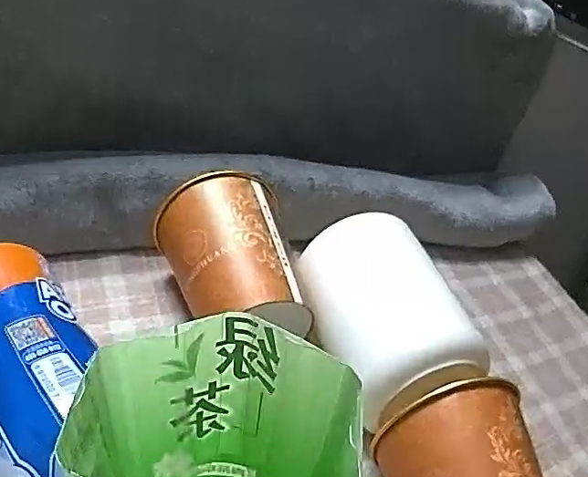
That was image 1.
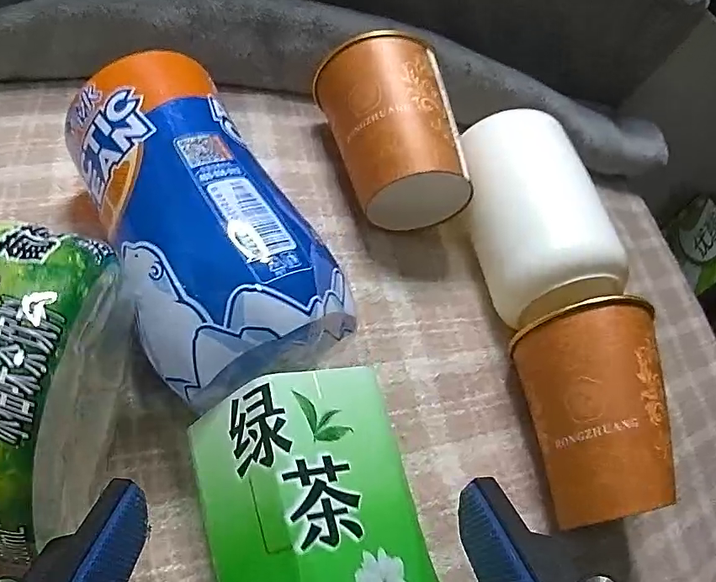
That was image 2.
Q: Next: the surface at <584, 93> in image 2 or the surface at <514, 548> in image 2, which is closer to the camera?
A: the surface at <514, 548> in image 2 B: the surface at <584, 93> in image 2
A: A
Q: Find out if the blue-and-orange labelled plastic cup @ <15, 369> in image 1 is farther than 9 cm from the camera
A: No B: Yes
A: B
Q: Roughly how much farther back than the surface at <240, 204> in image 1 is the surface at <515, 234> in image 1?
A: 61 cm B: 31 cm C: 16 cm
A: C
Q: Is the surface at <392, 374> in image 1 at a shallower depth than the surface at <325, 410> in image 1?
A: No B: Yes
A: A
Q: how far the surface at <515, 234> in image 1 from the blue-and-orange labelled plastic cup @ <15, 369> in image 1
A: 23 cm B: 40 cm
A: B
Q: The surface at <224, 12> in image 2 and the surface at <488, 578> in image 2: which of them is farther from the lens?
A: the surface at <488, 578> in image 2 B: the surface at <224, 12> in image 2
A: B
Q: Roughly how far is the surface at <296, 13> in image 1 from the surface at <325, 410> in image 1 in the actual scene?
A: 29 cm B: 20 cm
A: A
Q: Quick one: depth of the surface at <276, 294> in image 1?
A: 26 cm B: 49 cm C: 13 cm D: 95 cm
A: A
